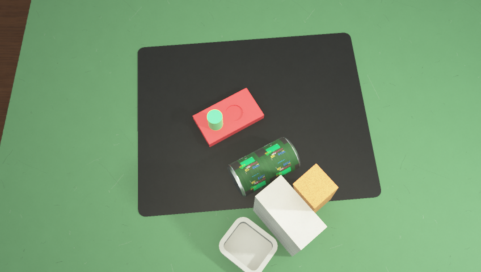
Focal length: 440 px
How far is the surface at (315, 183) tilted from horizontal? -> About 11 degrees.
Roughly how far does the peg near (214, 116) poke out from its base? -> About 3.7 cm.
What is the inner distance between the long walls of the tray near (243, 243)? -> About 6.0 cm.
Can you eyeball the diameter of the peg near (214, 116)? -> About 2.9 cm.
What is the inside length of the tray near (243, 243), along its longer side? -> About 7.3 cm.
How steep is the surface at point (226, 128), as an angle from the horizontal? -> About 0 degrees.
